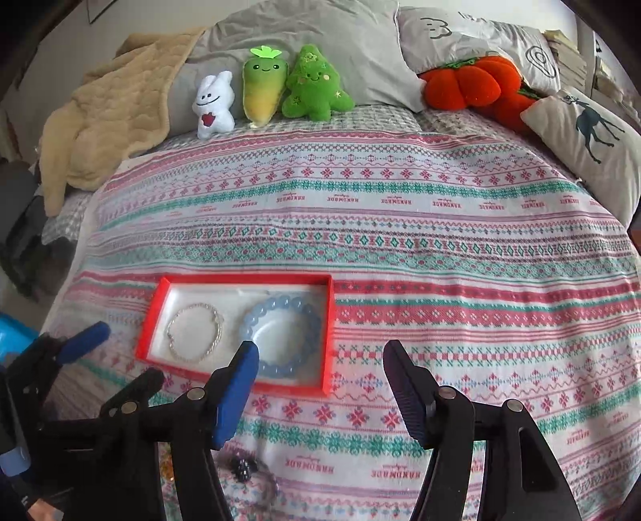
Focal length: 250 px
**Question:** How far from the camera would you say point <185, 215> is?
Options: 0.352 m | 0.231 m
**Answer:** 0.352 m

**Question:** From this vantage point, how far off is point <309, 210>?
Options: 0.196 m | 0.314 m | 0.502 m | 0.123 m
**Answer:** 0.314 m

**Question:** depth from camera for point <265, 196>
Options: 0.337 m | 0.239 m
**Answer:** 0.337 m

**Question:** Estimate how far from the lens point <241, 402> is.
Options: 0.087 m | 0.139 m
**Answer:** 0.087 m

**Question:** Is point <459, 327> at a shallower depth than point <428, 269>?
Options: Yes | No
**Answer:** Yes

